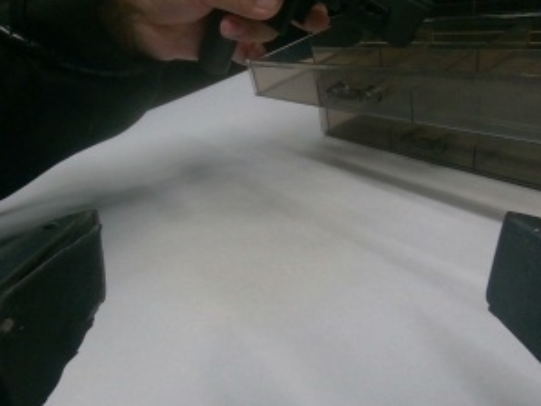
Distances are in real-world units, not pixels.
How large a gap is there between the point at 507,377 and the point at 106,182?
0.366 meters

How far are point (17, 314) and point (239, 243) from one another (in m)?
0.216

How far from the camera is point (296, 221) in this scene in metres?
0.284

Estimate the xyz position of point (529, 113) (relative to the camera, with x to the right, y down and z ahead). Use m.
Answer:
(0.110, -0.038, 0.172)

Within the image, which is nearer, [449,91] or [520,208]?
[449,91]

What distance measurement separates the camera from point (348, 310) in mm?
206

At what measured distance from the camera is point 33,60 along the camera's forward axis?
0.262 metres

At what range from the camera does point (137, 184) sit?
1.263ft

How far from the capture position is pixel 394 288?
21.3 centimetres

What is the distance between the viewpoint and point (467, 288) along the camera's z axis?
0.204 meters

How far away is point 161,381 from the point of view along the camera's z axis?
0.621 feet

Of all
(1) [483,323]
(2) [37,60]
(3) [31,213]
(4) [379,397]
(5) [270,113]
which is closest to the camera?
(4) [379,397]

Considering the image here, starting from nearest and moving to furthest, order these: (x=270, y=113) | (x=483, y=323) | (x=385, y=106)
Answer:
(x=483, y=323) < (x=385, y=106) < (x=270, y=113)

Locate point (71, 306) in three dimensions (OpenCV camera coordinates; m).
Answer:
(-0.038, 0.020, 0.073)

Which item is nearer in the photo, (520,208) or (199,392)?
(199,392)

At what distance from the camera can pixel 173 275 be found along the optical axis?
256 millimetres

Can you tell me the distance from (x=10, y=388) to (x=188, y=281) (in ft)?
0.634

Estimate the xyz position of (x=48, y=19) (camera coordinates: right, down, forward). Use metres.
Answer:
(-0.146, -0.121, 0.253)

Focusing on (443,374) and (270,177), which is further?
(270,177)

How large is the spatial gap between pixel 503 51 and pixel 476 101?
101 millimetres

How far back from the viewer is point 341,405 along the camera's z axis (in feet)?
0.540

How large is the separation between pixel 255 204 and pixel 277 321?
122 mm

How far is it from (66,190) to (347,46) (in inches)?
12.17
